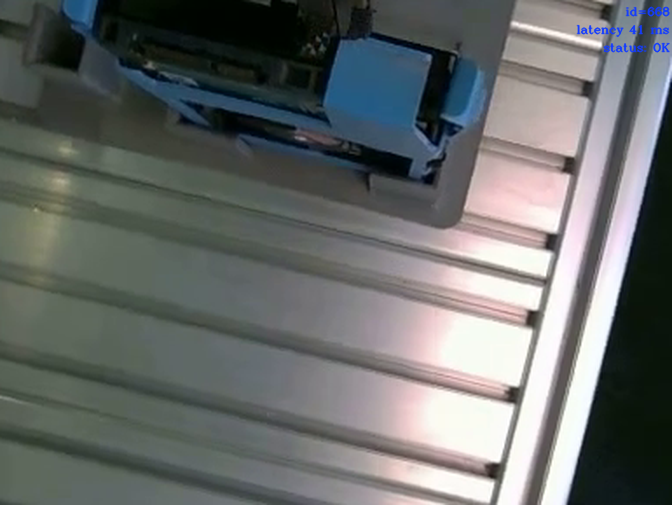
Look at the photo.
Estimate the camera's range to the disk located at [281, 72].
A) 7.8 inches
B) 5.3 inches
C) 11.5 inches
A
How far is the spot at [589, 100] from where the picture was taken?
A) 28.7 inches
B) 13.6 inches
B
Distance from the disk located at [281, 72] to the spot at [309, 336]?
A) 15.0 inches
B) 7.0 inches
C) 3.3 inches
B
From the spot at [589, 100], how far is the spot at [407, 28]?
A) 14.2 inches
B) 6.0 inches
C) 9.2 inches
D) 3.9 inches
D
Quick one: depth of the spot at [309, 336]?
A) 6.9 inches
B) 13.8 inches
B
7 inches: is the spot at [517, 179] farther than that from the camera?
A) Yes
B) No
A
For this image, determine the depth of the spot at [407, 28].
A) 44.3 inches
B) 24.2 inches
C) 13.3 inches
C
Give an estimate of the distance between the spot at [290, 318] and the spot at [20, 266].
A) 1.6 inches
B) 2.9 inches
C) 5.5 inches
C
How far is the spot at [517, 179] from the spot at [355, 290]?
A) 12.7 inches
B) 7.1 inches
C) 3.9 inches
C
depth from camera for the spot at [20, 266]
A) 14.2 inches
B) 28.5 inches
A
